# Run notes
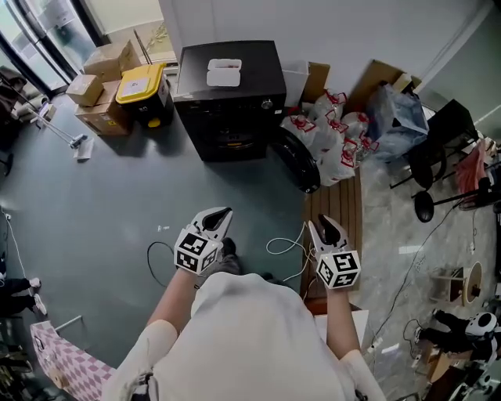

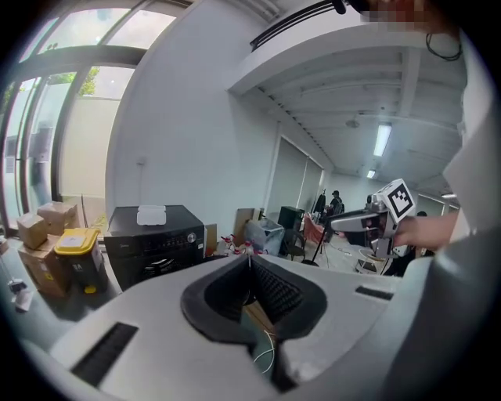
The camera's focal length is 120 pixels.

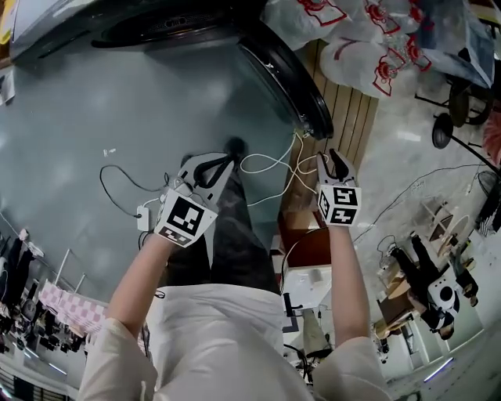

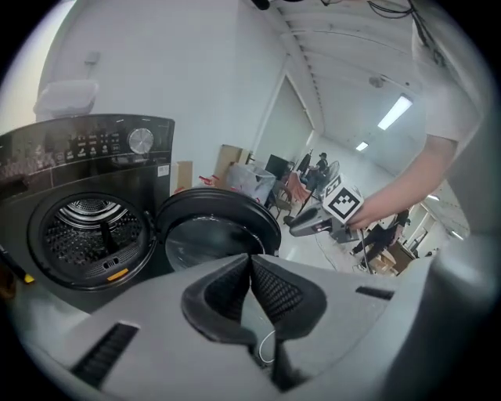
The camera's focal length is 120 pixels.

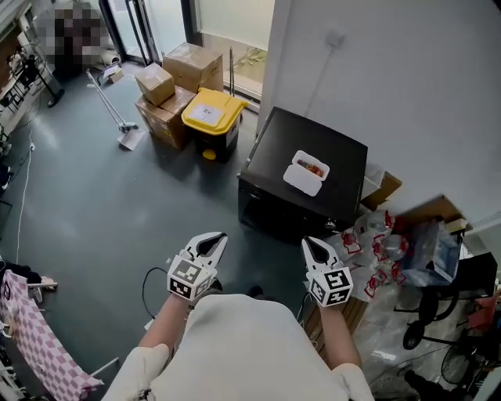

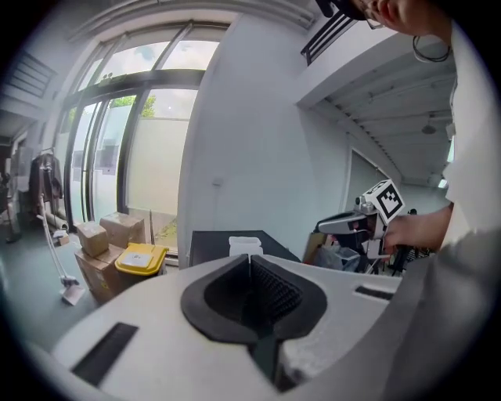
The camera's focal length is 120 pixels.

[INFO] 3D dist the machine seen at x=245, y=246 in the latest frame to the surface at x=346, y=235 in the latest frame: 0.4 meters.
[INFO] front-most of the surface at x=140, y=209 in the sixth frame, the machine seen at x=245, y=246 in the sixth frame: The machine seen at x=245, y=246 in the sixth frame.
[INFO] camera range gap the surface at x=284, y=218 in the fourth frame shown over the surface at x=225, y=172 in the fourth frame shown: 0.7 meters.
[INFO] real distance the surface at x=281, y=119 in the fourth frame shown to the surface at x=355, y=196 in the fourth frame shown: 2.6 meters.
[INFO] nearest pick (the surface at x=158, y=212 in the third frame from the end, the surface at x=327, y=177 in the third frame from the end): The surface at x=158, y=212 in the third frame from the end.
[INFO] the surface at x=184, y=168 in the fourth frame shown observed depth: 1.1 meters.
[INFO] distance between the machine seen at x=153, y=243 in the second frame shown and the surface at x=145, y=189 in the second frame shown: 0.8 meters.
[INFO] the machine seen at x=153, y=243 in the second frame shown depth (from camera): 0.5 meters.
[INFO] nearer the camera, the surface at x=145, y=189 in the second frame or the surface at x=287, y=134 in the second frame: The surface at x=145, y=189 in the second frame.
